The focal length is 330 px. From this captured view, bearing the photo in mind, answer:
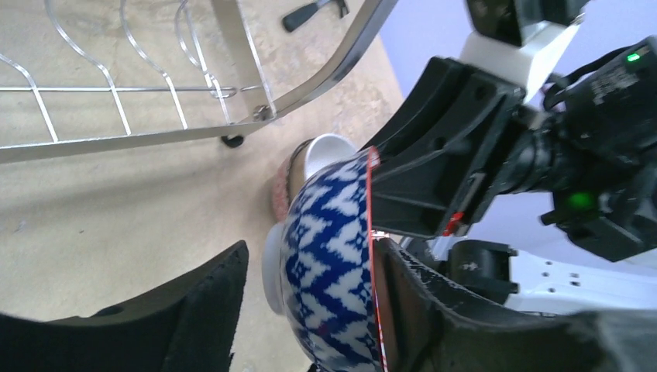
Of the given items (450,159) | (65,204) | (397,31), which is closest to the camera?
(450,159)

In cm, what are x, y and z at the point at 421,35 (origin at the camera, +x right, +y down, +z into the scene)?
(16.0, -28.2, 60.7)

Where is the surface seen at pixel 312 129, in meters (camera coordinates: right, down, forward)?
(-0.026, -0.074, 0.418)

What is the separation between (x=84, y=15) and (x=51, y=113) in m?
0.083

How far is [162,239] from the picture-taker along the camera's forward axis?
0.835 ft

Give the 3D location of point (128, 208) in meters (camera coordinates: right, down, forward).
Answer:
(-0.149, 0.014, 0.241)

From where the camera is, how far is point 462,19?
56.4 cm

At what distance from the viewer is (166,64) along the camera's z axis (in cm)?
28.5

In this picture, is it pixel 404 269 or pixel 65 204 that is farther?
pixel 65 204

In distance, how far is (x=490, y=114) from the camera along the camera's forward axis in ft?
0.580

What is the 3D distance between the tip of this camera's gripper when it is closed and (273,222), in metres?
0.200

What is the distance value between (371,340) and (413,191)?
103 mm

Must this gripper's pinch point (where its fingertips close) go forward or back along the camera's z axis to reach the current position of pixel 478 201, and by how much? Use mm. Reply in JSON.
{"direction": "forward", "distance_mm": 56}

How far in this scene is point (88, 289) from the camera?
21.3 centimetres

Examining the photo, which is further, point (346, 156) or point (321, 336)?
point (346, 156)

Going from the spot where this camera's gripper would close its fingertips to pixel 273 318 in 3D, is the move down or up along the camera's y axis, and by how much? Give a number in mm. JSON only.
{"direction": "down", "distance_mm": 99}

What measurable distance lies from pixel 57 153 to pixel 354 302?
17.8 cm

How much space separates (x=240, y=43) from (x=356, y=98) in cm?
27.1

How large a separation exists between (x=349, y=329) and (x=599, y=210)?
22.6 cm

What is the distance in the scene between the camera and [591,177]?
242mm

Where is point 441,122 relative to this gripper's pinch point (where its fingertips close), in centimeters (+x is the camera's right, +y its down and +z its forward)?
(6.7, -6.2, 3.5)

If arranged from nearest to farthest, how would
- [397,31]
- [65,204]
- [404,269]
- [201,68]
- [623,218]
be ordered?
1. [404,269]
2. [65,204]
3. [623,218]
4. [201,68]
5. [397,31]

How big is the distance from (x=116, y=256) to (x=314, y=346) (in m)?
0.177

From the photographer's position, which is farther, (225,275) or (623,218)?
(623,218)

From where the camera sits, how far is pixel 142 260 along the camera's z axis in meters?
0.241

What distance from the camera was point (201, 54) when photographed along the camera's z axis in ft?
1.031

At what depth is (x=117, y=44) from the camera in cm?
25.7
